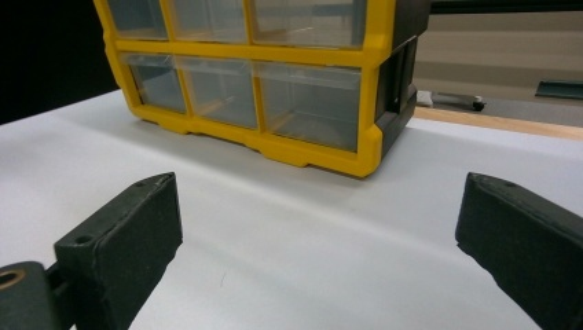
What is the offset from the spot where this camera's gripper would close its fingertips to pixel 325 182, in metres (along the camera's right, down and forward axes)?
(0.024, 0.010, 0.178)

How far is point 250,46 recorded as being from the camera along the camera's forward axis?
285 mm

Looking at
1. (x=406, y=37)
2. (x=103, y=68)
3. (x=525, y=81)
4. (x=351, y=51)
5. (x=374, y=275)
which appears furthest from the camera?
(x=103, y=68)

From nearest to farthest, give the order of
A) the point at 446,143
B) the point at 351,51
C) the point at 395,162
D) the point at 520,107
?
1. the point at 351,51
2. the point at 395,162
3. the point at 446,143
4. the point at 520,107

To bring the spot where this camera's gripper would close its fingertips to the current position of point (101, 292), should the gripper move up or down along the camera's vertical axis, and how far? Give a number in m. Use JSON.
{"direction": "down", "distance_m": 0.019}

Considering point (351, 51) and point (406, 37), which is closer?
point (351, 51)

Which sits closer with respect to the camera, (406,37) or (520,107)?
(406,37)

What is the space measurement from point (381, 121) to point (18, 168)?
0.425 metres

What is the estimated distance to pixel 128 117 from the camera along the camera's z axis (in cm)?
48.6

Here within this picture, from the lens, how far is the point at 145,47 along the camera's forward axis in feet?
1.225

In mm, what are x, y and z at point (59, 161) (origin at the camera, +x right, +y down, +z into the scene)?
(-288, -4, 369)

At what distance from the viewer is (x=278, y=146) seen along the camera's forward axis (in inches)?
12.48

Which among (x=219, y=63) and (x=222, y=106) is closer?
(x=219, y=63)

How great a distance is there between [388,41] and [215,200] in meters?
0.197

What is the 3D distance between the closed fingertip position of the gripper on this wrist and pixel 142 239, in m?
0.061

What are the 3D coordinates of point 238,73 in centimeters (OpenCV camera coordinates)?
(-5.3, -9.2, 30.3)

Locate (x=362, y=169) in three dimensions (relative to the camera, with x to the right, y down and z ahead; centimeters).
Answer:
(6.5, 0.5, 27.4)

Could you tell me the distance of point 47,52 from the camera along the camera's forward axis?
1145 millimetres

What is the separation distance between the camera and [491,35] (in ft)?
3.731

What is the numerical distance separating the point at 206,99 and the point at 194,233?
0.189 metres

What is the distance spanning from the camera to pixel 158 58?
1.200 ft

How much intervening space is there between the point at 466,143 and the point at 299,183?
0.201 meters

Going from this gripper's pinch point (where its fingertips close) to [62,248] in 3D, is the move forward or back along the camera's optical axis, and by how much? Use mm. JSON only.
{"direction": "back", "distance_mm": 55}

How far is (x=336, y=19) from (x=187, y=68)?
18.7cm

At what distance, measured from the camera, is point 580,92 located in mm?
1079

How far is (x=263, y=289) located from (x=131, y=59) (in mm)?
361

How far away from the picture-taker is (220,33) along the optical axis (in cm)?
30.3
